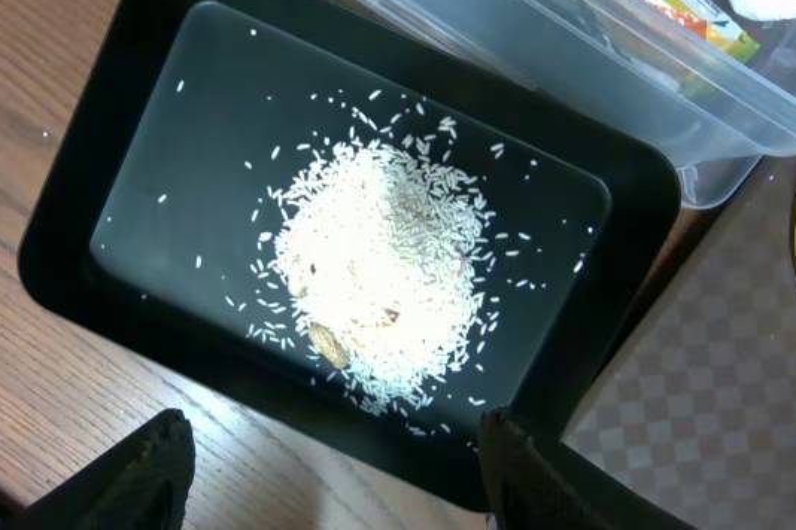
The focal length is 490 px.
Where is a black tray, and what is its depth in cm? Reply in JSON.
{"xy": [160, 140], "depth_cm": 26.3}
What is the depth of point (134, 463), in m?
0.071
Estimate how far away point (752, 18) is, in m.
0.230
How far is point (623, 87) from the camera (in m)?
0.214
